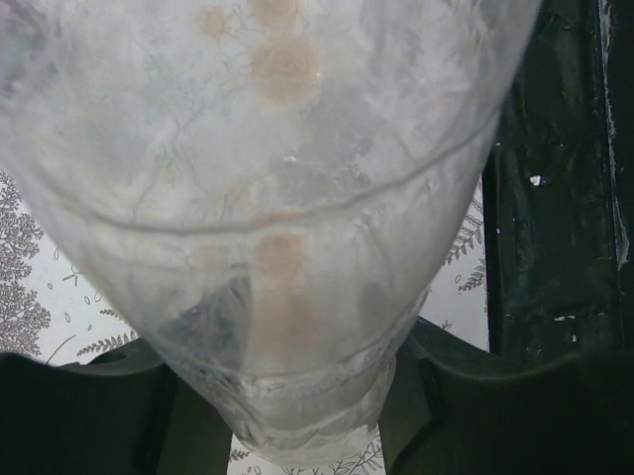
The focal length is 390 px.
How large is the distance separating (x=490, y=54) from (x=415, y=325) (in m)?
0.189

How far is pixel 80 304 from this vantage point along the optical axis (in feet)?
0.737

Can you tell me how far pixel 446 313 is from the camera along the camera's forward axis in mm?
212

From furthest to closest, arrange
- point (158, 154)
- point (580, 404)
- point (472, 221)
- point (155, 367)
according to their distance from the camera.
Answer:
point (472, 221) → point (158, 154) → point (155, 367) → point (580, 404)

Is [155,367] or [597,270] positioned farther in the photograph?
[597,270]

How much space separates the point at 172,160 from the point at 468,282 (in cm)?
16.8

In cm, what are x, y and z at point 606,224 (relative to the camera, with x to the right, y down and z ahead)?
(16.3, -0.9, 21.1)

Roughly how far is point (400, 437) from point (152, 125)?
180 millimetres

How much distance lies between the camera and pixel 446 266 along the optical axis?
0.700 feet

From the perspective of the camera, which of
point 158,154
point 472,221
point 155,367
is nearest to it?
point 155,367

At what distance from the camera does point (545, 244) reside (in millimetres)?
214

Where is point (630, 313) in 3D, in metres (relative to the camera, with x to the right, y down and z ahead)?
(0.173, 0.039, 0.207)

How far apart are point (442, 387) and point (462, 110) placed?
0.628 ft

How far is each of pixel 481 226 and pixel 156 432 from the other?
7.60 inches

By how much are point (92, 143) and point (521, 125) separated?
0.767 ft

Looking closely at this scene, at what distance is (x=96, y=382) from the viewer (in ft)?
0.166

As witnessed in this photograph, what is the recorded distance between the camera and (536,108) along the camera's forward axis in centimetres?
21.8

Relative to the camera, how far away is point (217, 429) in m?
0.108

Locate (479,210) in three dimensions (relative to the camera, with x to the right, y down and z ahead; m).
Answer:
(0.094, -0.017, 0.214)

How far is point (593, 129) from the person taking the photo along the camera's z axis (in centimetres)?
21.4

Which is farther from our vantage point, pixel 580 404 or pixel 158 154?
pixel 158 154

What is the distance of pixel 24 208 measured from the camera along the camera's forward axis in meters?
0.229

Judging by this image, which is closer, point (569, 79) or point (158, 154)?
point (158, 154)
